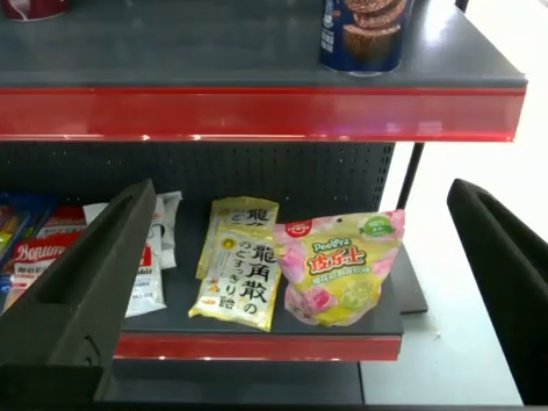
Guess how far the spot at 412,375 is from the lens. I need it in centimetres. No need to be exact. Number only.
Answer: 100
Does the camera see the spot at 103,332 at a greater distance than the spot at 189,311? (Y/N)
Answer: N
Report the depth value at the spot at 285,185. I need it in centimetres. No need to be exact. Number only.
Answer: 78
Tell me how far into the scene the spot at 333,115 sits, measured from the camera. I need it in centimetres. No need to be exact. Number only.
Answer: 28
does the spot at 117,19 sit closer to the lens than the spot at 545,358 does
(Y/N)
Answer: N
